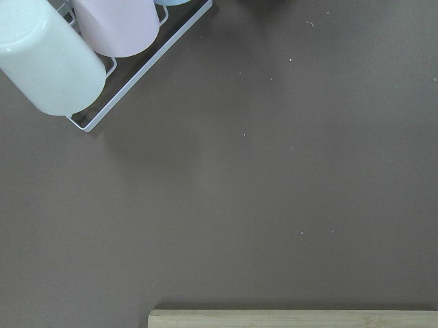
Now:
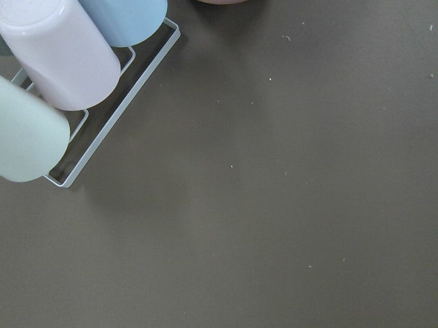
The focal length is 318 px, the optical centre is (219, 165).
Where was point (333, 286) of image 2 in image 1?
[319, 253]
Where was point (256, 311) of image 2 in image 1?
[248, 265]
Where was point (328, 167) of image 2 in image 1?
[331, 147]
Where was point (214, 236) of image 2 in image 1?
[219, 195]
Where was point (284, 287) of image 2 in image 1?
[276, 248]
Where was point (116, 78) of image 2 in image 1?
[154, 34]
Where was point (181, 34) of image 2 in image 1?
[212, 4]
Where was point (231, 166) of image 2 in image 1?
[243, 134]
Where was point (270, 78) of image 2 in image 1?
[290, 59]
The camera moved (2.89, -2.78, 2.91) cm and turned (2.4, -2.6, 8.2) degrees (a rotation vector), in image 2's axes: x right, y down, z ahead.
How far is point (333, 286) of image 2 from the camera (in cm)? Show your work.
In image 1: (319, 253)
Lens distortion: small
With the camera's turn undone = (319, 253) rotated by (-2.4, 2.6, -8.2) degrees = (349, 252)
Parallax in y = 252 − 286 = -34 px
Pixels from centre = 252 − 165 = 87 px
Depth = (focal length × move down − pixels from centre × move ahead) / parallax = (318 × (-2.78) − 87 × 2.91) / (-34) = (-884.04 − 253.17) / (-34) = -1137.21 / (-34) = 33.4 cm
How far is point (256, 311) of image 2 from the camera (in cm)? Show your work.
In image 1: (248, 265)
Lens distortion: small
With the camera's turn undone = (248, 265) rotated by (-2.4, 2.6, -8.2) degrees = (278, 274)
Parallax in y = 274 − 311 = -37 px
Pixels from centre = 274 − 165 = 109 px
Depth = (focal length × move down − pixels from centre × move ahead) / parallax = (318 × (-2.78) − 109 × 2.91) / (-37) = (-884.04 − 317.19) / (-37) = -1201.23 / (-37) = 32.5 cm
